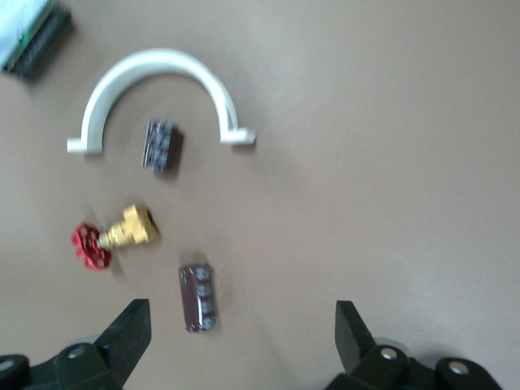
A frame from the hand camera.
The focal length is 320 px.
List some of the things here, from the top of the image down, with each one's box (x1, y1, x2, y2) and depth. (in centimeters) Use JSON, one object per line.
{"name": "white plastic arch", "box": [67, 49, 256, 154], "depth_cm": 31.7}
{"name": "brass valve", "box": [98, 205, 158, 249], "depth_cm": 31.4}
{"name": "dark red cylinder", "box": [179, 265, 216, 332], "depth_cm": 30.6}

